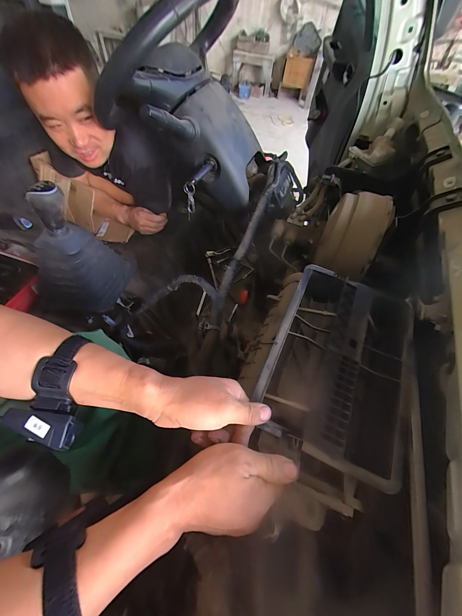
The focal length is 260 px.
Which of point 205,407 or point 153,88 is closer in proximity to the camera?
point 205,407

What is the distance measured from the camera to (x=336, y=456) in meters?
0.280

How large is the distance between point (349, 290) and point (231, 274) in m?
0.220

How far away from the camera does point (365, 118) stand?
2.277 ft

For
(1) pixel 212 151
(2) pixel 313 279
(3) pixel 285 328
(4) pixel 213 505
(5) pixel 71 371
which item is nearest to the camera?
(4) pixel 213 505

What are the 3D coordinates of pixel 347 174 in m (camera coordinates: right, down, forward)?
(0.276, -0.316, 0.611)

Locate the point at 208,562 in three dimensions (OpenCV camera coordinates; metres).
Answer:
(-0.022, 0.247, 0.251)

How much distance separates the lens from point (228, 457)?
9.75 inches

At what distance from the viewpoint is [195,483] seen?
236mm

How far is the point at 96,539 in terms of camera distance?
0.680ft

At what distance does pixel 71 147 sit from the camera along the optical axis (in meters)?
0.622

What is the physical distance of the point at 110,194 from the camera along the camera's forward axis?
90.3 cm

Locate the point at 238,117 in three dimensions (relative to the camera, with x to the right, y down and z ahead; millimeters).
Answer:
(17, -431, 584)

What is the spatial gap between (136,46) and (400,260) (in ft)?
2.164

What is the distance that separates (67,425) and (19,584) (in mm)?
110

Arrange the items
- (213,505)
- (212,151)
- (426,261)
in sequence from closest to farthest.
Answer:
(213,505)
(426,261)
(212,151)

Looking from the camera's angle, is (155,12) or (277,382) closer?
(277,382)

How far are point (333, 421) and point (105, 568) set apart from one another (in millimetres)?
247

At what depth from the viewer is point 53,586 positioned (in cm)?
18.2

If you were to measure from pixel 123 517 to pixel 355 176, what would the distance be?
734 mm

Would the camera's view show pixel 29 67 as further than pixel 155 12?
Yes

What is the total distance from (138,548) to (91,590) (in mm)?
36

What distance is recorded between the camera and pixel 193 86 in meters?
0.537
